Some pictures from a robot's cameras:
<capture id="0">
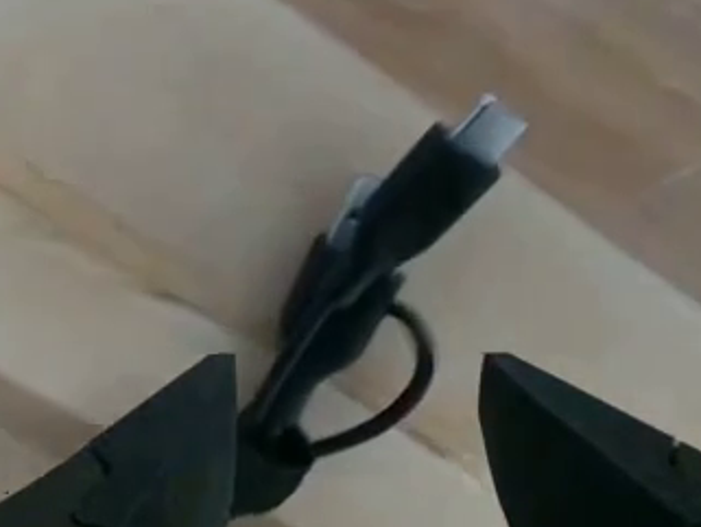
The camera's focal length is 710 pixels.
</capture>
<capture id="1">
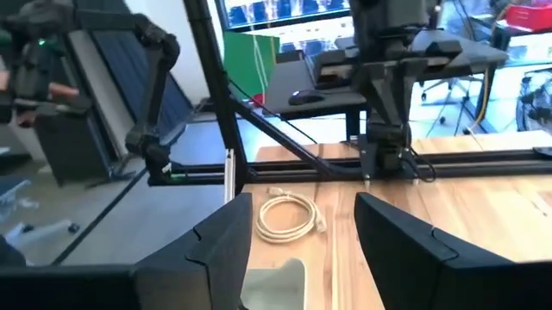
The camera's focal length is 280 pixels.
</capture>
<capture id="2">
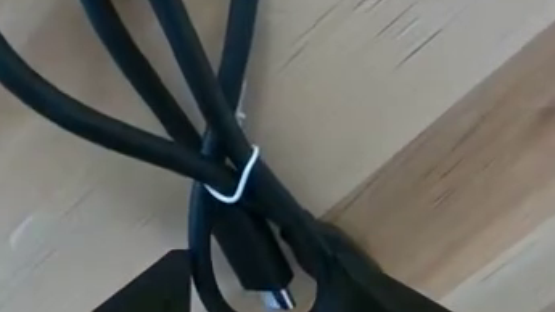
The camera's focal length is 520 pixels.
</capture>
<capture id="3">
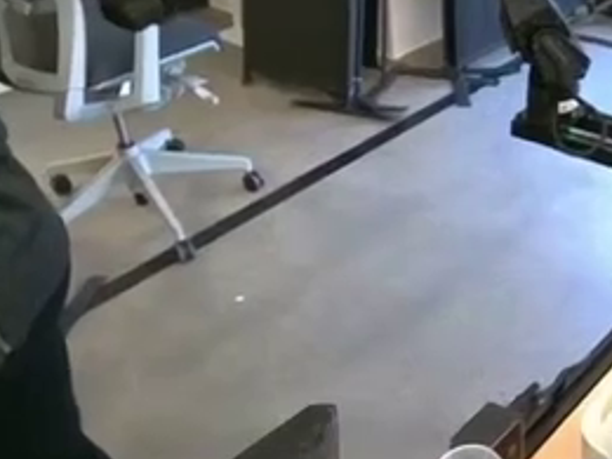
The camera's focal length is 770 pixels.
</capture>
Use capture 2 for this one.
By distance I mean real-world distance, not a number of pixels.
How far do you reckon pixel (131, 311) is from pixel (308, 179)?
As the crow flies, pixel (131, 311) to pixel (308, 179) is 5.4 centimeters.

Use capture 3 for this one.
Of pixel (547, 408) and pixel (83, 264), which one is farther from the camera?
Of pixel (83, 264) and pixel (547, 408), the one sitting further away is pixel (83, 264).

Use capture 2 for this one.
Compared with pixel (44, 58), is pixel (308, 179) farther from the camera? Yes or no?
Yes.

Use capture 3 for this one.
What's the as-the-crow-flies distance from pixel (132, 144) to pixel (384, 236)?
Pixel (132, 144) and pixel (384, 236) sit about 78.6 centimeters from each other.

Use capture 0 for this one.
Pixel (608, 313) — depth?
From the lens, pixel (608, 313) is about 14.4 centimeters away.

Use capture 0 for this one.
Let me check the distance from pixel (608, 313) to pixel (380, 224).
The distance of pixel (608, 313) from pixel (380, 224) is about 5.4 centimeters.

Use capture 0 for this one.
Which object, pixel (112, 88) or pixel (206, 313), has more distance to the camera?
From the camera's viewpoint, the farther of pixel (112, 88) and pixel (206, 313) is pixel (206, 313).

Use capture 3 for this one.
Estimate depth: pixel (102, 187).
Along the camera's viewing axis, pixel (102, 187) is 233.8 centimeters out.

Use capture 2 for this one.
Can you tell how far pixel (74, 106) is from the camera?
Along the camera's viewing axis, pixel (74, 106) is 8.8 centimeters out.

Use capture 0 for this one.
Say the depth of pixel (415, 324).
Measured from the camera, pixel (415, 324) is 14.2 centimeters away.

